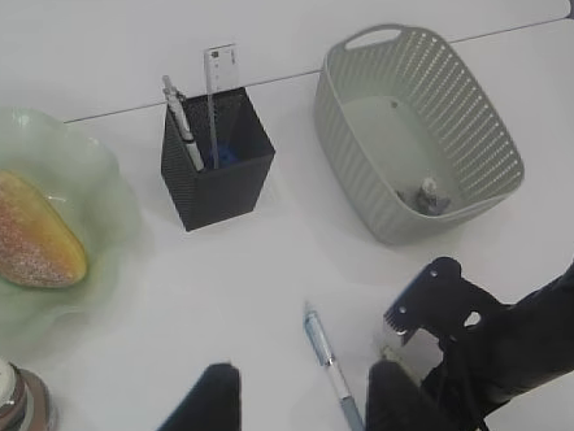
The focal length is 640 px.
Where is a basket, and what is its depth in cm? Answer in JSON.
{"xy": [405, 116], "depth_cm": 74.7}
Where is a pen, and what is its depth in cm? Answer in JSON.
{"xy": [313, 327], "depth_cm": 59.6}
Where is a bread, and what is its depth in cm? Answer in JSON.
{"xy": [25, 242], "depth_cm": 50.9}
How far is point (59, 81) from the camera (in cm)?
66.1
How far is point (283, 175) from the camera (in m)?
0.674
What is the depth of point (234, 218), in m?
0.638
